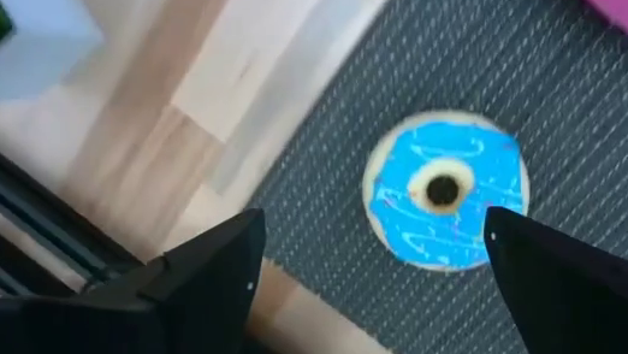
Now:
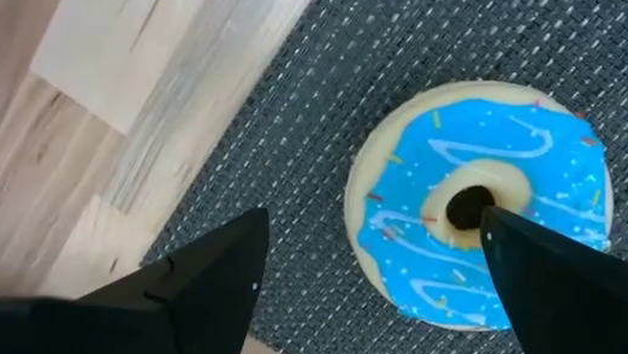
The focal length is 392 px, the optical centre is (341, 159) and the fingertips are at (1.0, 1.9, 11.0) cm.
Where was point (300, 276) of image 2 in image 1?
[333, 240]
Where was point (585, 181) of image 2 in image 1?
[505, 170]
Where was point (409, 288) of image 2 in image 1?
[401, 238]
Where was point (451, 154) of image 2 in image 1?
[424, 154]
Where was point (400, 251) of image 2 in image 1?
[394, 213]
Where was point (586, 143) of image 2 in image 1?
[505, 148]
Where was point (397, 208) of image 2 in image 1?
[393, 187]
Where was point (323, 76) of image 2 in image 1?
[350, 108]
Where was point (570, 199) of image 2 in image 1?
[497, 181]
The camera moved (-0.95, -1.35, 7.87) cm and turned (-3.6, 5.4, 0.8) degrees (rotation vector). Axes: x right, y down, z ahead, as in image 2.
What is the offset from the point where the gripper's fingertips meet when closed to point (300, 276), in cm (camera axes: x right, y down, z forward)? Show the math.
In image 1: (333, 240)
Lens distortion: small
With the camera's turn undone = (333, 240) rotated by (3.6, -5.4, -0.8) degrees = (297, 215)
Disparity in y = 215 − 276 = -61 px
Pixels from centre = 215 − 159 = 56 px
Depth = (focal length × move down − pixels from centre × move ahead) ÷ disparity = (392 × (-1.35) − 56 × 7.87) ÷ (-61) = (-529.2 − 440.72) ÷ (-61) = -969.92 ÷ (-61) = 15.9 cm
Right of the camera = (x − centre x) × depth ÷ focal length = (300 − 341) × 15.9 ÷ 392 = -1.7 cm
Down from the camera = (y − centre y) × depth ÷ focal length = (276 − 159) × 15.9 ÷ 392 = 4.7 cm
From the fingertips = (right, down, depth) − fingertips = (-1.7, 4.7, 15.9) − (1.0, 1.9, 11.0) = (-2.7, 2.8, 4.9) cm
Between the fingers? no
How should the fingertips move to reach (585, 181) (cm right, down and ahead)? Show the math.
In image 1: (505, 170)
Lens distortion: small
With the camera's turn undone = (505, 170) rotated by (3.6, -5.4, -0.8) degrees = (463, 143)
Disparity in x = 463 − 585 = -122 px
Pixels from centre = 463 − 341 = 122 px
Depth = (focal length × move right − pixels from centre × move ahead) ÷ disparity = (392 × (-0.95) − 122 × 7.87) ÷ (-122) = (-372.4 − 960.14) ÷ (-122) = -1332.54 ÷ (-122) = 10.9 cm
Right of the camera = (x − centre x) × depth ÷ focal length = (585 − 341) × 10.9 ÷ 392 = 6.8 cm
Down from the camera = (y − centre y) × depth ÷ focal length = (181 − 159) × 10.9 ÷ 392 = 0.6 cm
From the fingertips = (right, down, depth) − fingertips = (6.8, 0.6, 10.9) − (1.0, 1.9, 11.0) = (5.8, -1.3, -0.1) cm
Between the fingers? no
